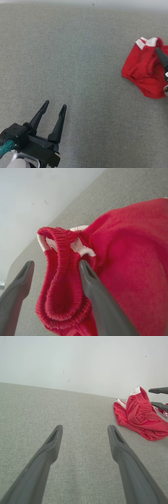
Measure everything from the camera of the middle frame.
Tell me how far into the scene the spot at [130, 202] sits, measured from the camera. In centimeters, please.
18.3 cm
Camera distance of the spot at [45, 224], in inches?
18.6 in
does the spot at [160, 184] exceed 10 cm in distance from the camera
yes
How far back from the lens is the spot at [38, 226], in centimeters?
47.1 cm
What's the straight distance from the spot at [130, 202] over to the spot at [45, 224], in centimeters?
37.1 cm
